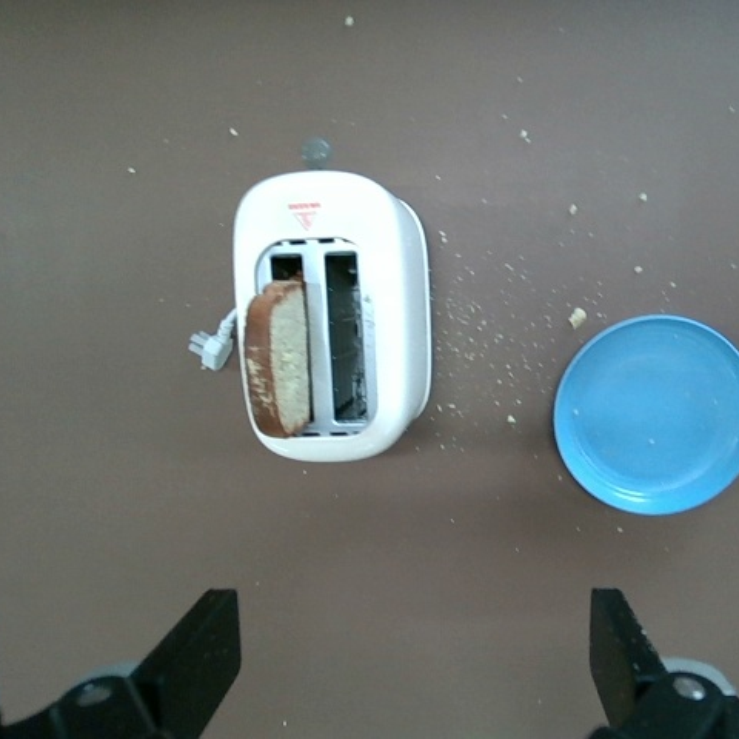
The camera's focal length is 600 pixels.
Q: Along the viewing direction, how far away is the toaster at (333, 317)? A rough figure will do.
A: 459 millimeters
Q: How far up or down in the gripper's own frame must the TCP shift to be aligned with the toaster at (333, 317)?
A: 81 millimeters up
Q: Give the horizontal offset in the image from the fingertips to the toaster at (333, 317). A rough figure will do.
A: 84 millimeters left
